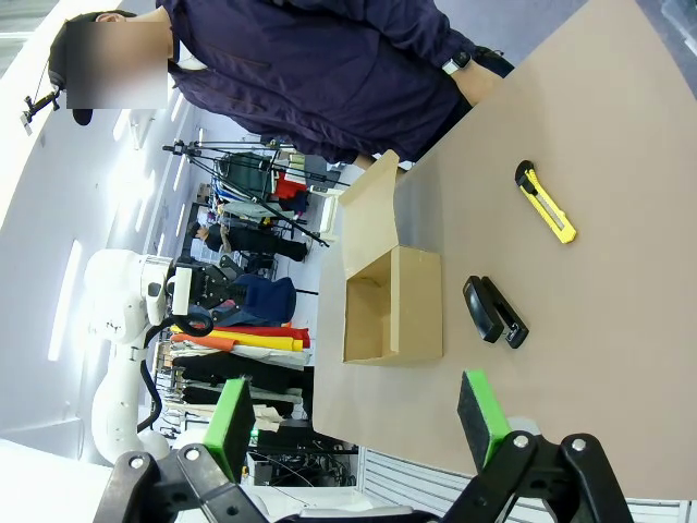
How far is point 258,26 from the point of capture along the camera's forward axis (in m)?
0.578

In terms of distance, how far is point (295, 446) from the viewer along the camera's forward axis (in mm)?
2293

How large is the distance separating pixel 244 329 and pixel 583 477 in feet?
7.197

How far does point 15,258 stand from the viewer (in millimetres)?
2085

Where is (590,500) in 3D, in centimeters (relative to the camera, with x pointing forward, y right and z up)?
(6.9, 5.6, -5.4)

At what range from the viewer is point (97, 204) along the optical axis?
3.643 m

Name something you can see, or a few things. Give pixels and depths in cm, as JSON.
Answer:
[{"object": "box", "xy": [408, 306], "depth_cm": 62.1}]

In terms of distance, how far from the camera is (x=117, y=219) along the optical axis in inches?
172.86

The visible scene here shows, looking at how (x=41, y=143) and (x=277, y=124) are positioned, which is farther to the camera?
(x=41, y=143)

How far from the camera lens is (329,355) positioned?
1149 mm

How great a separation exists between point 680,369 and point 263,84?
2.541ft

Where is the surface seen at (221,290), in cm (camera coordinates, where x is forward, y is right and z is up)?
(66.4, -22.2, -3.5)

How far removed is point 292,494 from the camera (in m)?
2.017

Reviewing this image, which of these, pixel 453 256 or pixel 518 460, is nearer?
pixel 518 460

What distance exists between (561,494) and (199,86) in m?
0.840

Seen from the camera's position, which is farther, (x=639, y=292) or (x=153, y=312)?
(x=153, y=312)

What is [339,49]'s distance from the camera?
0.635 metres

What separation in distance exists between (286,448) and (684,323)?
233.6cm
